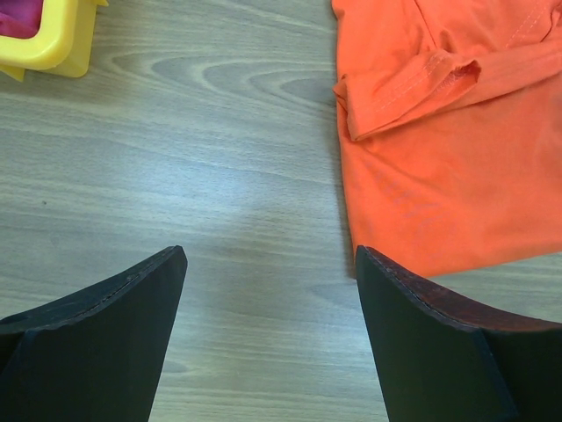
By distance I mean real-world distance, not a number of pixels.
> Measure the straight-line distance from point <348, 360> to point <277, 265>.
0.089 metres.
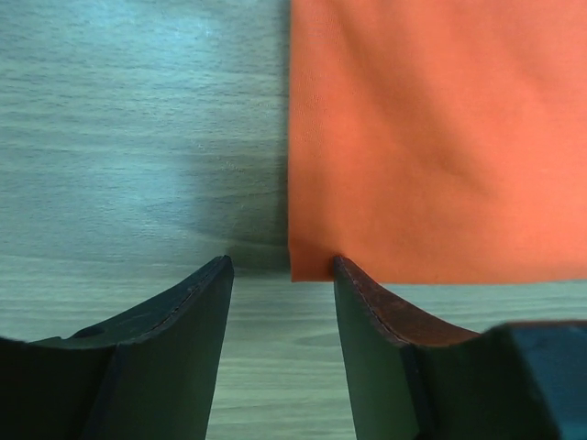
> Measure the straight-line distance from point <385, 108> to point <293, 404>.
0.161 metres.
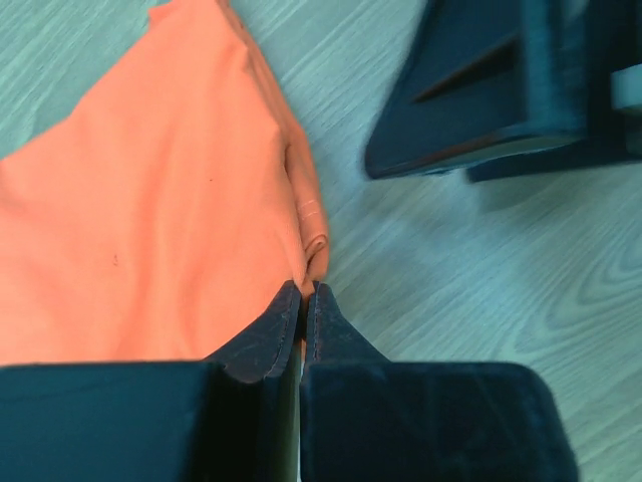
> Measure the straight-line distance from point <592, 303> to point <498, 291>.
0.047 metres.
